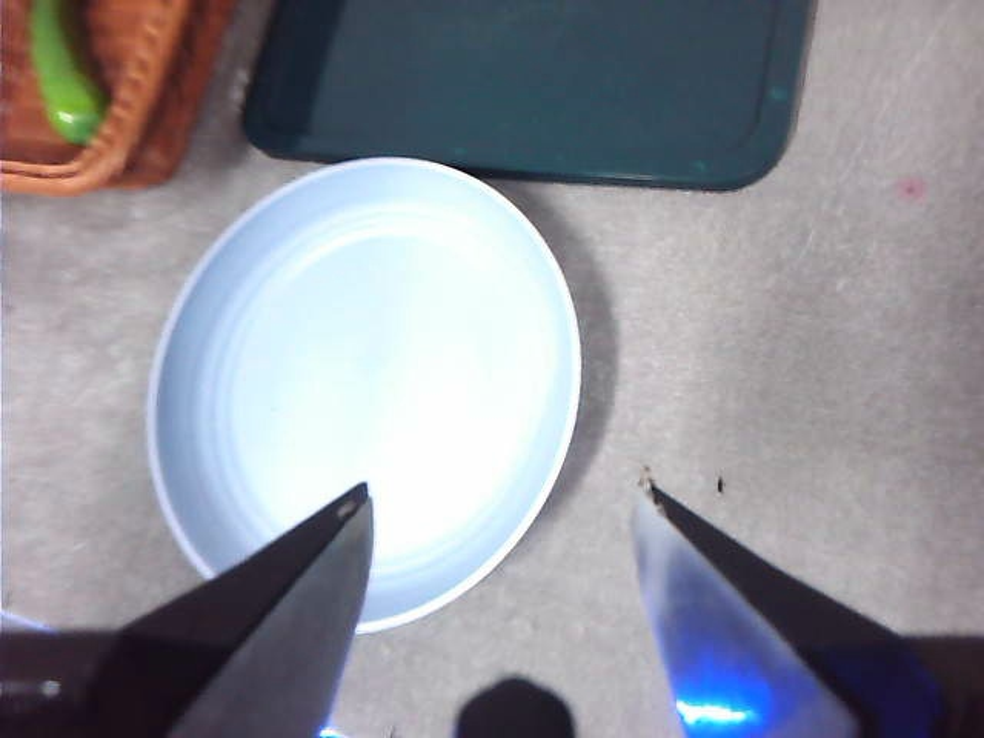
<question>Distance-wise, which is closer to the fingertips: the pepper located at 62,79 or the blue plate located at 371,386? Use a full sentence.</question>
<answer>Of the blue plate located at 371,386 and the pepper located at 62,79, the fingertips are closer to the blue plate.</answer>
